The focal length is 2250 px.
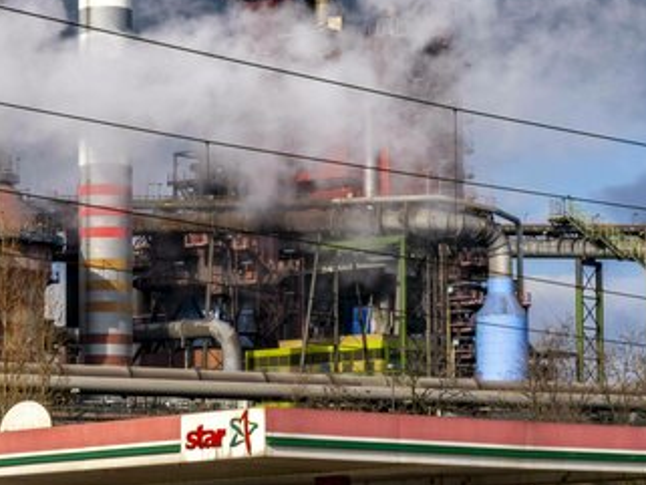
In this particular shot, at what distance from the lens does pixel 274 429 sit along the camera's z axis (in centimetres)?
3613

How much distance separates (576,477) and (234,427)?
10.1 meters

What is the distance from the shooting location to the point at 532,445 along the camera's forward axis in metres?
40.4

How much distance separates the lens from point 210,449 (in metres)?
36.9

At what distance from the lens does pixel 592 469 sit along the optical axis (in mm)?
42034

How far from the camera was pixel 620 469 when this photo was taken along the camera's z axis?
42391mm

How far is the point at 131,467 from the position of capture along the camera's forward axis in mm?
38987

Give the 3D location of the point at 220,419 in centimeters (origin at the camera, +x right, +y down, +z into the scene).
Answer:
(-168, 289, 3669)

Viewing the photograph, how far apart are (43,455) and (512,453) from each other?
27.2 ft

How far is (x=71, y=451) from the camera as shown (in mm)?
38967

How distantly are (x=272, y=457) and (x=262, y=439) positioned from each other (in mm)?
773

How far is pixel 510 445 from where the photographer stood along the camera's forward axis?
40.0 m

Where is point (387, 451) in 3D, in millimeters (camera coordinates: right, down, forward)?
(1077, 3524, 38034)

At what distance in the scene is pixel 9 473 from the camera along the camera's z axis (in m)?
40.6

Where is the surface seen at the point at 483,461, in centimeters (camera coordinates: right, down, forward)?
(280, 384, 3964)
